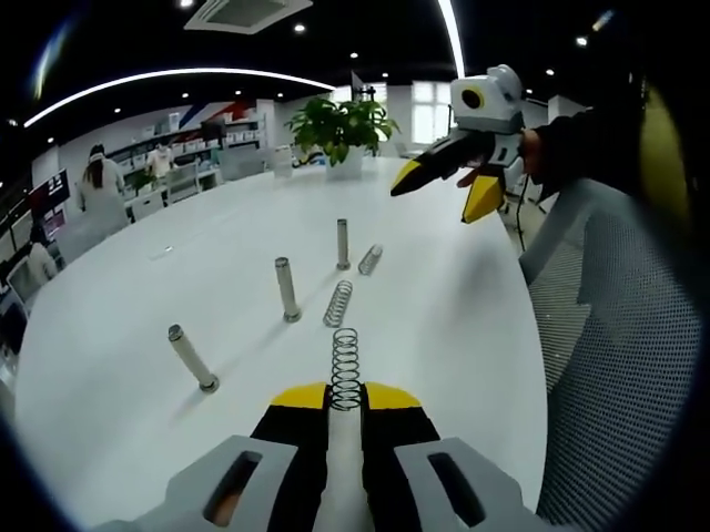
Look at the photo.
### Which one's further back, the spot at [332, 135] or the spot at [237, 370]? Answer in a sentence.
Seen from the camera, of the spot at [332, 135] and the spot at [237, 370] the further one is the spot at [332, 135].

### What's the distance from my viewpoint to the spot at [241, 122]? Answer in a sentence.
The spot at [241, 122] is at a depth of 469.9cm.

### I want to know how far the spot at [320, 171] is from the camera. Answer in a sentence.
The camera's distance to the spot at [320, 171] comes out to 107.6cm.

